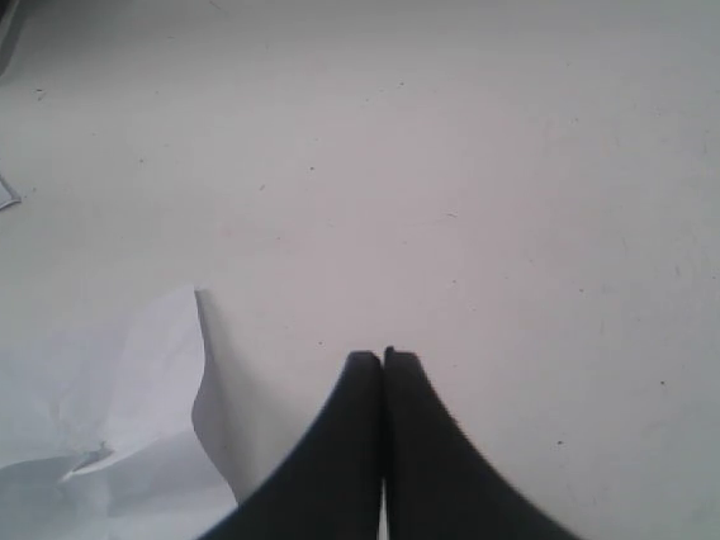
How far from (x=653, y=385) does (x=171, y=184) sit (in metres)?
0.274

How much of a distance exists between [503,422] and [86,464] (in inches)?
6.31

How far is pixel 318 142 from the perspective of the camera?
1.279 ft

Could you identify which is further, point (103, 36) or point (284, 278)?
point (103, 36)

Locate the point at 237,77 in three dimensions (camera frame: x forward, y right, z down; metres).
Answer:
(0.447, -0.088, -0.139)

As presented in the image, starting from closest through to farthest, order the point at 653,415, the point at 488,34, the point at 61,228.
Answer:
the point at 653,415, the point at 61,228, the point at 488,34

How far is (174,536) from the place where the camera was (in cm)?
23.0

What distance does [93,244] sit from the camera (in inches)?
13.26

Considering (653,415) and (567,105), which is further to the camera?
(567,105)

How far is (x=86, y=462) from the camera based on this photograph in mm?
243

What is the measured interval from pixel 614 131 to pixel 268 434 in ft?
0.908

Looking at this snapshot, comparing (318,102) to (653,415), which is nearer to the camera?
(653,415)

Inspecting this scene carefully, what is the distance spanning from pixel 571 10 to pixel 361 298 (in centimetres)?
33.8

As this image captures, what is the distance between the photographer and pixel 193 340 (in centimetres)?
28.8

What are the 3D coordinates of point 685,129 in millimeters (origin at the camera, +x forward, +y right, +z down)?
(379, 201, -86)

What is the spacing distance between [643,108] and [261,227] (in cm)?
25.7

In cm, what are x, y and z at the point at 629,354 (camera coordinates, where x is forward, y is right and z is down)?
(27.2, 11.7, 3.6)

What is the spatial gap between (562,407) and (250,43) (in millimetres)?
363

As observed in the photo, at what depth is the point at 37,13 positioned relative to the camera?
1.737 ft

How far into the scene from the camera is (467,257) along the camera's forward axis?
0.315 m

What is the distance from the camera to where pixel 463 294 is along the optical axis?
0.982ft

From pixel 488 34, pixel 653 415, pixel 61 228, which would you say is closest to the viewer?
pixel 653 415

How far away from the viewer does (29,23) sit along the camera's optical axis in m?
0.518
